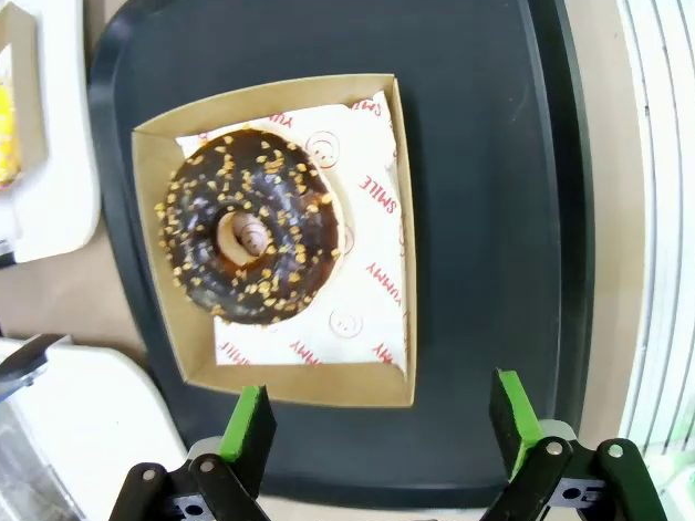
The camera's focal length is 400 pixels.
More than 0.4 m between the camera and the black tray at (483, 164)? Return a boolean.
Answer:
false
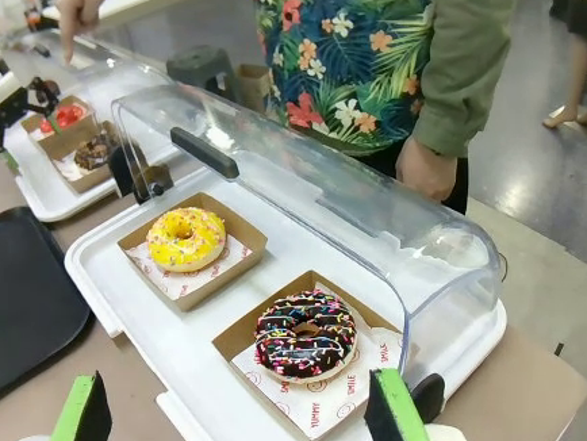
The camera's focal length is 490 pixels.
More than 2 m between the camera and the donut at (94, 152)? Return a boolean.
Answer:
false
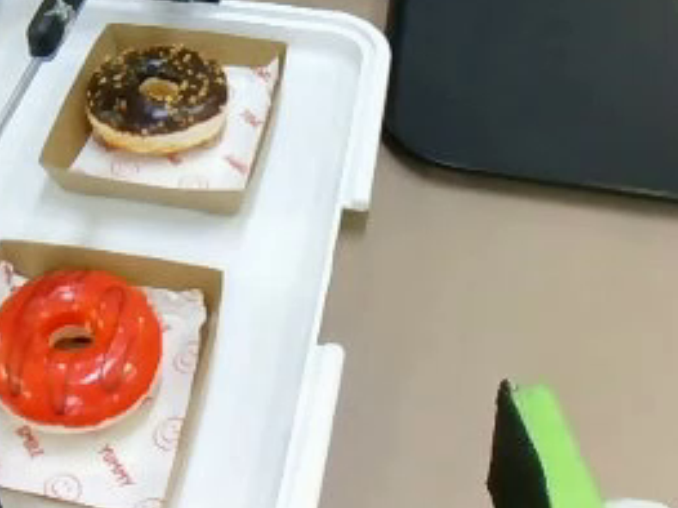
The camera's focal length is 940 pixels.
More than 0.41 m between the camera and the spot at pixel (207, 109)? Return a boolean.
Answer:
true
